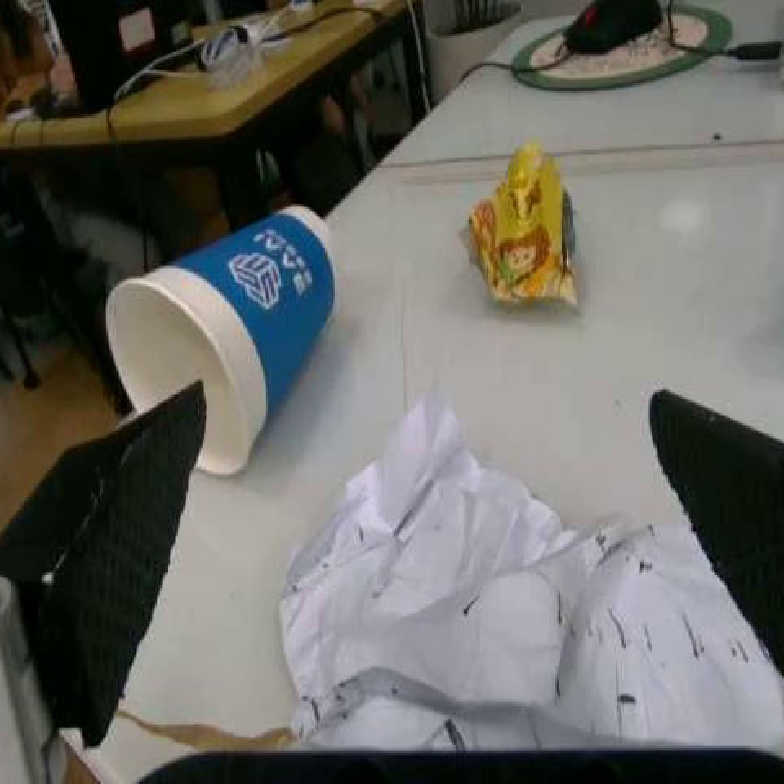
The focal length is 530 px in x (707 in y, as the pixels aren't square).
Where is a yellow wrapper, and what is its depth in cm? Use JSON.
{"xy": [523, 229], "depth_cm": 30.7}
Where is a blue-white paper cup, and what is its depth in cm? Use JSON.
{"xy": [231, 335], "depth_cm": 23.7}
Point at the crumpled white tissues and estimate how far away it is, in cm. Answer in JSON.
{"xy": [492, 606], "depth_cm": 16.6}
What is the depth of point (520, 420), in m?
0.23
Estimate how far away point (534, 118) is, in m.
0.46
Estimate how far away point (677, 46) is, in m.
0.49
